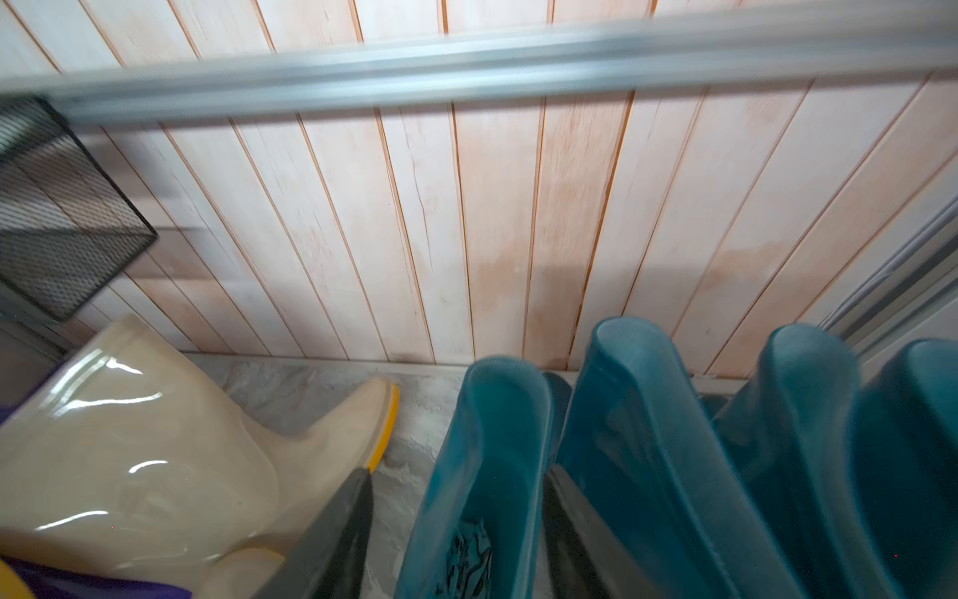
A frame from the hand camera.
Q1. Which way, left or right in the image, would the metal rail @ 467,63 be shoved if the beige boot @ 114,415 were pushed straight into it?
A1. Right

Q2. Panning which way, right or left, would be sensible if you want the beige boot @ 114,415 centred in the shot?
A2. Left

